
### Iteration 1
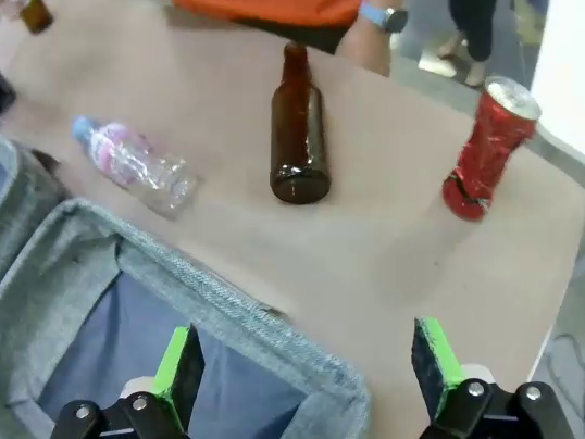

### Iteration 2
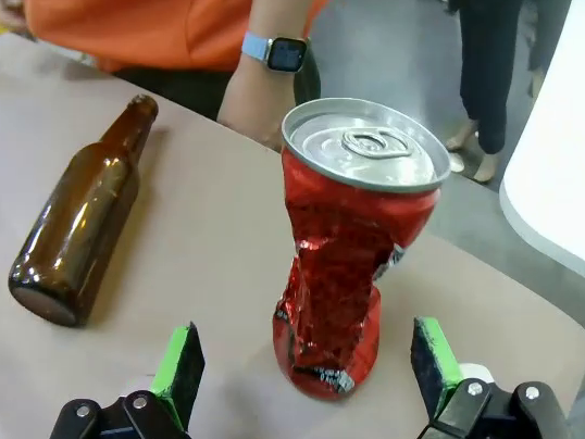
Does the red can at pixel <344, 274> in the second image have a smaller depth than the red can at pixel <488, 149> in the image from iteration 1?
Yep.
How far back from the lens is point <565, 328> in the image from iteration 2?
183 mm.
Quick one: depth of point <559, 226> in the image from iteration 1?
333 mm.
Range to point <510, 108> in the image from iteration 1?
250 mm.
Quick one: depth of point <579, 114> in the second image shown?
319 mm.
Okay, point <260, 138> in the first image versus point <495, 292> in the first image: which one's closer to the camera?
Point <495, 292> in the first image.
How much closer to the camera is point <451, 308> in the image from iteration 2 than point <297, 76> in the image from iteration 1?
184 mm.
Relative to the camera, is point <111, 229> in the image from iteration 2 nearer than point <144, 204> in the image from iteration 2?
Yep.
